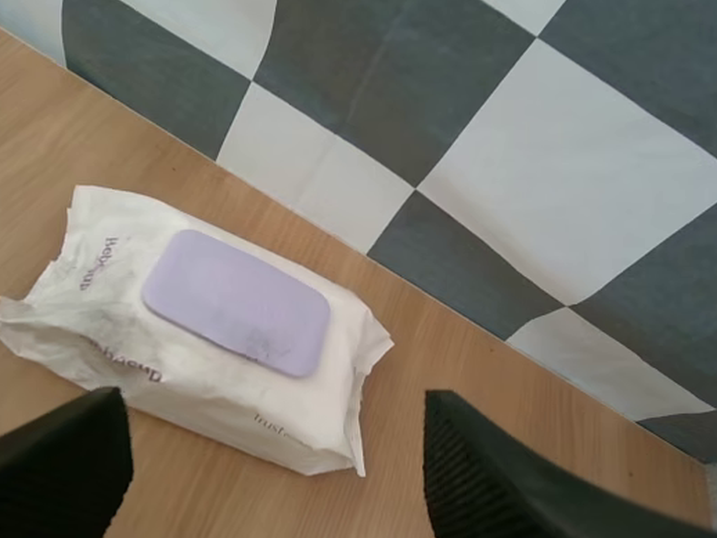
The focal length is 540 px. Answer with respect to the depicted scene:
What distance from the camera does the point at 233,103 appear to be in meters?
0.435

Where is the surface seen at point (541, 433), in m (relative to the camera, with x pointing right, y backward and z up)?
(0.160, -0.474, -0.144)

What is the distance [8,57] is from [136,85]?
0.343 feet

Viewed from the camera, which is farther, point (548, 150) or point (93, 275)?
point (548, 150)

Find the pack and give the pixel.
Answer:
[100,343]

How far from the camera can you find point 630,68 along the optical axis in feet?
1.030

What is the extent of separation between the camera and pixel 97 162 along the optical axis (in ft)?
1.357

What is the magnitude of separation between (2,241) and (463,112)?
12.71 inches

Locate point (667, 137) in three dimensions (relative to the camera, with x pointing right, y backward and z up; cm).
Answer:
(18.9, -33.3, 8.1)

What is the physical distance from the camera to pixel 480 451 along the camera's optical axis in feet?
0.283

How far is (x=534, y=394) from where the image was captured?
1.623 feet

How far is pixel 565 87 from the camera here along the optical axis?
332 mm

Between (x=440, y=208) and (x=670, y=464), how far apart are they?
34.3cm

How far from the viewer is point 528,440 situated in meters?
0.462

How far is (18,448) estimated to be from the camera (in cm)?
7.9

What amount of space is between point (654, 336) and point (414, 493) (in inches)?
8.93

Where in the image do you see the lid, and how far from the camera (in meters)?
(237,300), 0.318 meters

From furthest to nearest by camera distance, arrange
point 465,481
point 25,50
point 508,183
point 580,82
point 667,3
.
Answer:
point 25,50, point 508,183, point 580,82, point 667,3, point 465,481

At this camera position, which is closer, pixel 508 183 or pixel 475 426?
pixel 475 426
